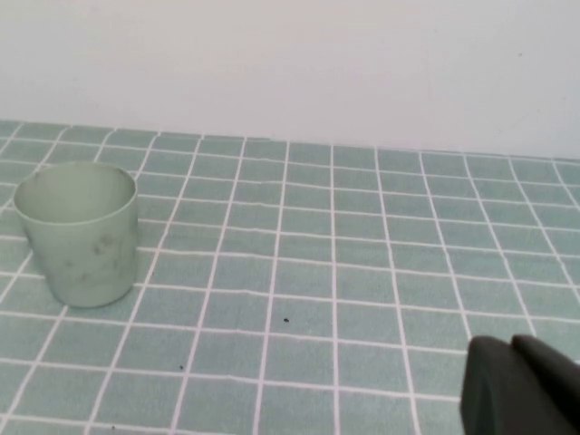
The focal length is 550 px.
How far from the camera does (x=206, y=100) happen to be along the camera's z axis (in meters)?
0.59

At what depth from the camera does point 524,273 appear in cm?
47.7

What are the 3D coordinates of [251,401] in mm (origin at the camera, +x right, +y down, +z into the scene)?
(-23, 108, 346)

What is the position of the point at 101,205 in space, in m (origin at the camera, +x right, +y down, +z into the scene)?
(-0.140, -0.018, 0.412)

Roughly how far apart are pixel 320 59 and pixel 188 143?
17.7 centimetres

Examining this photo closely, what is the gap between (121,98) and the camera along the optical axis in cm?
59.9

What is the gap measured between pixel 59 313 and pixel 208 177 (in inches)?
8.75

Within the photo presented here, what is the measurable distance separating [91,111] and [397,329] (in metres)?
0.41

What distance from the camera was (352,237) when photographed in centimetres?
50.1

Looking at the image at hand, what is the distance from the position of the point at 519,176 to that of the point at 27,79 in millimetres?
546

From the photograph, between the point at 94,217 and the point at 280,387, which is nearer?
the point at 280,387

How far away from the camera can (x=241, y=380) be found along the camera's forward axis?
35.9cm

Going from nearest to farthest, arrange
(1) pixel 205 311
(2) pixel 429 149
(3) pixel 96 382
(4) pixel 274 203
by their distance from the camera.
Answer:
(3) pixel 96 382
(1) pixel 205 311
(4) pixel 274 203
(2) pixel 429 149

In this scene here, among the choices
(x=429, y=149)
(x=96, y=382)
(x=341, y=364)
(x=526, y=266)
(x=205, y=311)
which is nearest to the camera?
(x=96, y=382)

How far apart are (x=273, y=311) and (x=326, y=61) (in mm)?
281

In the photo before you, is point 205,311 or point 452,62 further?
point 452,62

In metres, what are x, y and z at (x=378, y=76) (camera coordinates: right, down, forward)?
(0.093, -0.158, 0.570)

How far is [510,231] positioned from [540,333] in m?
0.14

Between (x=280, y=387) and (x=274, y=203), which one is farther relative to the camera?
(x=274, y=203)

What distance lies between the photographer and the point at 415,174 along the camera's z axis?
61.0 centimetres

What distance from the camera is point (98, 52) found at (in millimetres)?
568

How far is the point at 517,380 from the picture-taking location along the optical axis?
3.70 inches

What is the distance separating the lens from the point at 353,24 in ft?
1.77
